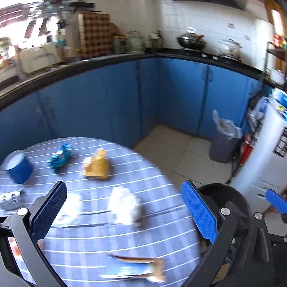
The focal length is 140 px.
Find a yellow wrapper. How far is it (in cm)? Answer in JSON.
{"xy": [97, 167], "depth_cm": 27.4}
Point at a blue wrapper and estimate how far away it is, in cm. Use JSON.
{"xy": [60, 156], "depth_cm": 30.8}
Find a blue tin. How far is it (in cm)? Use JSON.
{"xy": [19, 166], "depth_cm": 26.2}
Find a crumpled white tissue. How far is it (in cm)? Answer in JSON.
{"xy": [124, 205], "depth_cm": 20.3}
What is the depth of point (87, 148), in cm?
36.0
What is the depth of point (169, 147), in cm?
124.2
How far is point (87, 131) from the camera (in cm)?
74.6
